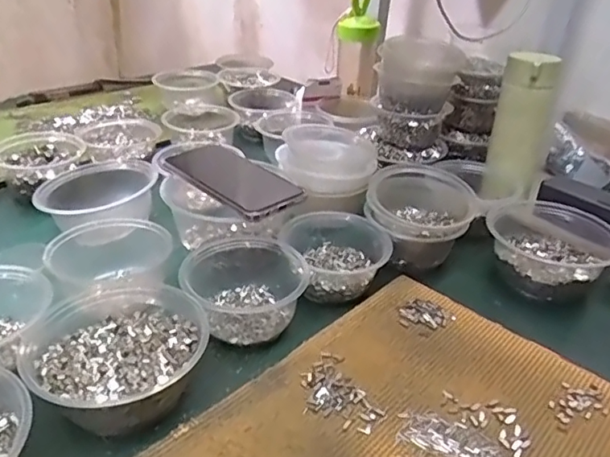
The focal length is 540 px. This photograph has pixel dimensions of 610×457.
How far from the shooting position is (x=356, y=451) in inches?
15.56

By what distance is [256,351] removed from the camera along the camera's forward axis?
0.490 metres

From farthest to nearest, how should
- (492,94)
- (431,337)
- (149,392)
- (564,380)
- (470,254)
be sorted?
(492,94) → (470,254) → (431,337) → (564,380) → (149,392)

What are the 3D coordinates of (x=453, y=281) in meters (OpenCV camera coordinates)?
(0.171, 0.061, 0.627)

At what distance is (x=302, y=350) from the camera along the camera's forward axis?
48.3 centimetres

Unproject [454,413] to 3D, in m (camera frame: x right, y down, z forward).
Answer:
(0.117, 0.145, 0.427)

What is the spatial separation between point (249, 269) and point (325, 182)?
13.7cm

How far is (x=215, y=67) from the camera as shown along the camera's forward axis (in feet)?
3.488

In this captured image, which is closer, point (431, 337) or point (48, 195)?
point (431, 337)

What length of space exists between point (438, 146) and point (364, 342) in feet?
1.272

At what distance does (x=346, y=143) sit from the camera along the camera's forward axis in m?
0.684

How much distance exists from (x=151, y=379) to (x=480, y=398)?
0.842 ft

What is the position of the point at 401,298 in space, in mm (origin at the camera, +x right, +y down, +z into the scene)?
(97, 71, 547)

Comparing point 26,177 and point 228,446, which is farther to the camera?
point 26,177

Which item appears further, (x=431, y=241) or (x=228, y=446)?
(x=431, y=241)

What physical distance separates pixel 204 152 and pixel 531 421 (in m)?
0.425

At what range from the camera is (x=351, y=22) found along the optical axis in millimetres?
911

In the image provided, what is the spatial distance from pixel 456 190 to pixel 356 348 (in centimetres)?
23.7

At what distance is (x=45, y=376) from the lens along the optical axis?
393mm

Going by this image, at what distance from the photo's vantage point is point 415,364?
473 mm

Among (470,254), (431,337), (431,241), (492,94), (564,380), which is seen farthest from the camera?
(492,94)

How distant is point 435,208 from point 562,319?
0.181m

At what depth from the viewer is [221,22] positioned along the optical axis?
1.462 meters
